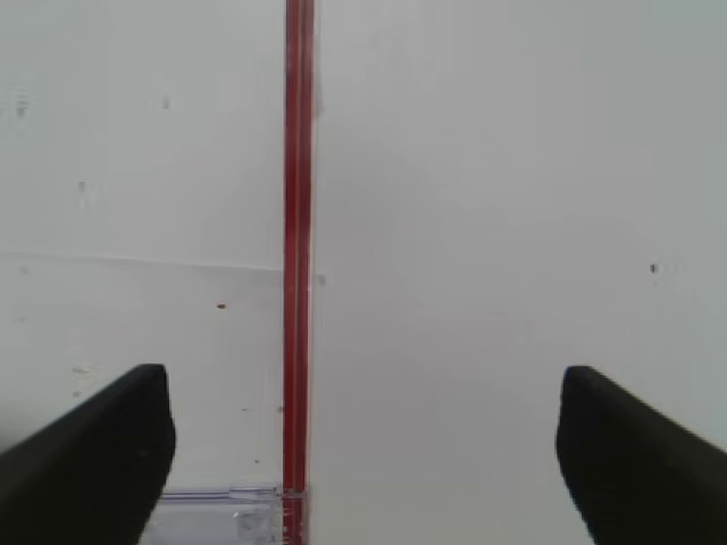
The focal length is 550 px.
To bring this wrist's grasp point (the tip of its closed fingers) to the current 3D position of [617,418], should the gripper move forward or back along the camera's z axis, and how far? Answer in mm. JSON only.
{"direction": "back", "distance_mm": 24}

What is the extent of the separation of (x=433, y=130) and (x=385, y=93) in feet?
0.077

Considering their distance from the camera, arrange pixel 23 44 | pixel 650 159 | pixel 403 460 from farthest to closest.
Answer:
pixel 403 460 > pixel 650 159 > pixel 23 44

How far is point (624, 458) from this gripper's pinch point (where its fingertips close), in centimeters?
5.0

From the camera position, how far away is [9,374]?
237 mm

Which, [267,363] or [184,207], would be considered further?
[267,363]

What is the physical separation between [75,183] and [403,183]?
129mm

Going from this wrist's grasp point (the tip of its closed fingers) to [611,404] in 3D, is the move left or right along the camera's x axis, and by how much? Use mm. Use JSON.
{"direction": "right", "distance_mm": 43}

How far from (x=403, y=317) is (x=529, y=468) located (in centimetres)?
9.9

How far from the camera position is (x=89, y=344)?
0.236 metres

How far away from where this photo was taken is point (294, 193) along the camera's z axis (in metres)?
0.223

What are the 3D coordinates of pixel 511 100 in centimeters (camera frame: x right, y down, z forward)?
(5.7, -6.1, 21.8)

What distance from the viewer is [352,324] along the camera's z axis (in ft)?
0.789

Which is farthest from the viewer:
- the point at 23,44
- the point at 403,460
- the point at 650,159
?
the point at 403,460

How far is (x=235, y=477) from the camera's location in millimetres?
257

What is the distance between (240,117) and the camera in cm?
21.4

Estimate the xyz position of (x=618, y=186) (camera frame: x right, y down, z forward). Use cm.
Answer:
(10.4, -2.8, 23.0)

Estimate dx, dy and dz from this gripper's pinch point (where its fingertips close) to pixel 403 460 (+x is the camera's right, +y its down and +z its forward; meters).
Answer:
(0.018, 0.063, 0.141)

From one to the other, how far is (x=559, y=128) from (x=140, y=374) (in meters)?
0.181

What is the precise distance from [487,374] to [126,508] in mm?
180

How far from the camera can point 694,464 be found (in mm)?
79

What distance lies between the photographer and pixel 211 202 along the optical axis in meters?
0.223

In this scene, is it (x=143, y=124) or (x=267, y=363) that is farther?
(x=267, y=363)

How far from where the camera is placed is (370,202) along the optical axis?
0.743ft

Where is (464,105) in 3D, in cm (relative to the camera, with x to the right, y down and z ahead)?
(3.8, -5.9, 21.8)

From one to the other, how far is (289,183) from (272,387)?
0.300ft
